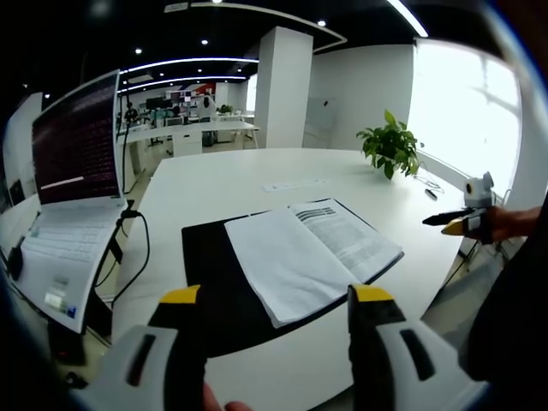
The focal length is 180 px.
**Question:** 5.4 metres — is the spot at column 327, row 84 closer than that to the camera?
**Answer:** Yep.

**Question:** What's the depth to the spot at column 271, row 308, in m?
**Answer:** The depth is 0.259 metres.

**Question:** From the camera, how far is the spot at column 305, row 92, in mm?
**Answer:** I'd estimate 2659 millimetres.

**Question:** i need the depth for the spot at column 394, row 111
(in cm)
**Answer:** Looks like 195.7 centimetres.

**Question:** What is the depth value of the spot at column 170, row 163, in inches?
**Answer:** About 32.9 inches from the camera.

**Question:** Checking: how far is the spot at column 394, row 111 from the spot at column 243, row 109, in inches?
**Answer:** I'd say 239.4 inches.

